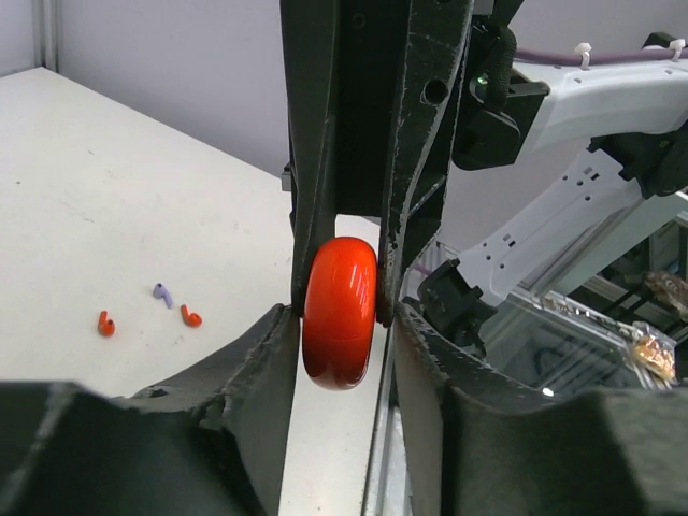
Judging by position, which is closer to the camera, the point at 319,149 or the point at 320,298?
the point at 320,298

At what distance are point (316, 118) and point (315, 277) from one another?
2.37 inches

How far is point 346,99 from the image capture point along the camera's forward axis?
0.569 ft

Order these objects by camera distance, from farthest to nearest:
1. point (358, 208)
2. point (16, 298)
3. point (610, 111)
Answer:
1. point (16, 298)
2. point (610, 111)
3. point (358, 208)

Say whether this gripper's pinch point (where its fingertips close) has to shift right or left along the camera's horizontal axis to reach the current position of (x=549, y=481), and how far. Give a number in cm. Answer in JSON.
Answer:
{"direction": "right", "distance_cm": 1.9}

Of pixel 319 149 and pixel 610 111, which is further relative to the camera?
pixel 610 111

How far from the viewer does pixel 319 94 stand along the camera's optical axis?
0.483 ft

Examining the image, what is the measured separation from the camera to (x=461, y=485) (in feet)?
0.206

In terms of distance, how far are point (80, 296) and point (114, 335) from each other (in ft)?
0.206

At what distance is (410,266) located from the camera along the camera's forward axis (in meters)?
0.167

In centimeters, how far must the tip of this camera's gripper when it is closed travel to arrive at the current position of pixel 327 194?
4.3

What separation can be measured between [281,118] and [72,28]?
388 mm

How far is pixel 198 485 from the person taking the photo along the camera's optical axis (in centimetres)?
6.0

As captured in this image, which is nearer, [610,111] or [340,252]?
[340,252]

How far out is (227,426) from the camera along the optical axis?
0.063m

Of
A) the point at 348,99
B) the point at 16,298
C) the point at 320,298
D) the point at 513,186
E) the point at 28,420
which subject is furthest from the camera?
the point at 513,186

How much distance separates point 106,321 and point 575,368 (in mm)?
828

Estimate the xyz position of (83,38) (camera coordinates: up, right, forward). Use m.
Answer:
(0.391, -0.456, 0.728)

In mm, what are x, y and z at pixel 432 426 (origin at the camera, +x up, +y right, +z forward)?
(-29, 16, 74)

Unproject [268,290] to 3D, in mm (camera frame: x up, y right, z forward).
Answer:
(-38, -101, 560)

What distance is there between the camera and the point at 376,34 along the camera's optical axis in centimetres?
15.9

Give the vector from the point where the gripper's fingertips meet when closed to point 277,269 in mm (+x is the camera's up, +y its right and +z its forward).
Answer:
(8, -94, 448)

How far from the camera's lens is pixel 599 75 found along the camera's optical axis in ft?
1.026

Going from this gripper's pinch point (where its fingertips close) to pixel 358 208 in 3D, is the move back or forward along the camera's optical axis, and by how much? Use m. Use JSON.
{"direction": "forward", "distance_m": 0.050}

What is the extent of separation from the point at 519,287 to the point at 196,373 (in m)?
0.852

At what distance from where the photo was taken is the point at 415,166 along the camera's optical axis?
0.455 ft

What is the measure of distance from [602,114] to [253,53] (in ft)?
1.837
